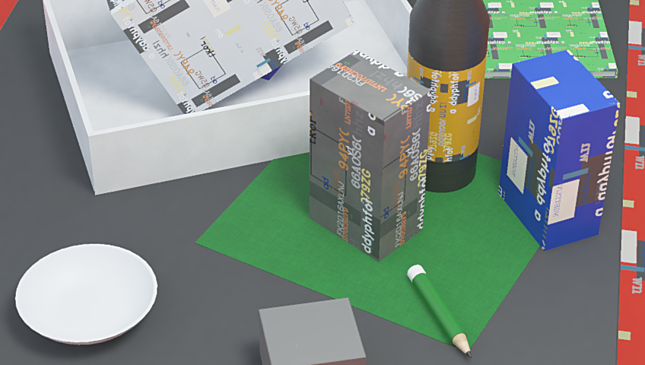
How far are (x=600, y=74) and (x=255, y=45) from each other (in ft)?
1.297

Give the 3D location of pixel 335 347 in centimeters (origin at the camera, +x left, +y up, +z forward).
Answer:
(-1.1, -14.0, 127.0)

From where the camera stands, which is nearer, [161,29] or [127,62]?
[161,29]

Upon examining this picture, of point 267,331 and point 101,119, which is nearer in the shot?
point 267,331

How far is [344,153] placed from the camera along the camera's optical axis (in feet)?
4.553

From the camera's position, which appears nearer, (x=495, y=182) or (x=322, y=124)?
(x=322, y=124)

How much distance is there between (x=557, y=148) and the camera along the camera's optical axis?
136.6 cm

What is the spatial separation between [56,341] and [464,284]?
38.1 centimetres

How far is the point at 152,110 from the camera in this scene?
161.0 centimetres

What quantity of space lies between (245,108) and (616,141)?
39.6 centimetres

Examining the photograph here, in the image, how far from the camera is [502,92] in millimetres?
1644

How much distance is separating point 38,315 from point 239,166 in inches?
11.26

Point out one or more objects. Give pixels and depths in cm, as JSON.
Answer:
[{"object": "marker", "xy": [439, 309], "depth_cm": 136.4}, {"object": "bowl", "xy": [86, 293], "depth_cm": 139.3}]

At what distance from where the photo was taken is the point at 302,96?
4.959ft

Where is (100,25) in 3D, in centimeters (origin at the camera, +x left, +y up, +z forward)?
(25.0, 17.7, 168.8)

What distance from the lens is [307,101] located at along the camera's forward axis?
1.518 meters

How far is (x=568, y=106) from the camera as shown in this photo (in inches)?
53.40

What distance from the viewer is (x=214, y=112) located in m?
1.490
